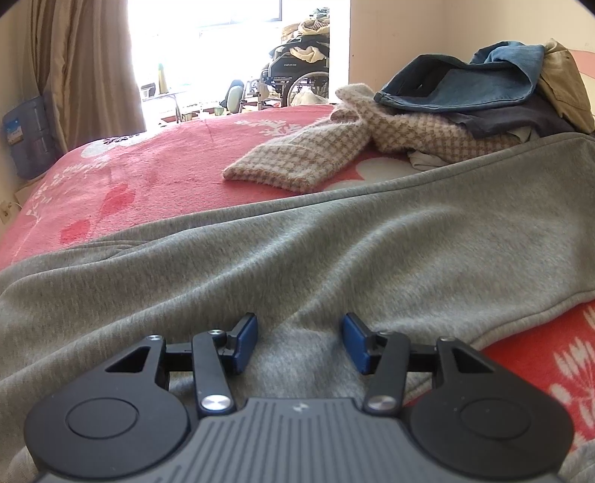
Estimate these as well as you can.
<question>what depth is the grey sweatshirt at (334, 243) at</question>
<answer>18.3 cm</answer>
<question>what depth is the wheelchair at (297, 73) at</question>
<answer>176.8 cm</answer>
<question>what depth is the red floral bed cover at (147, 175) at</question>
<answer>33.2 cm</answer>
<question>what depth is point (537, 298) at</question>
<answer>15.9 cm</answer>
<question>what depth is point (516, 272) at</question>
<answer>18.7 cm</answer>
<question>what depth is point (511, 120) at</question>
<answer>26.8 cm</answer>
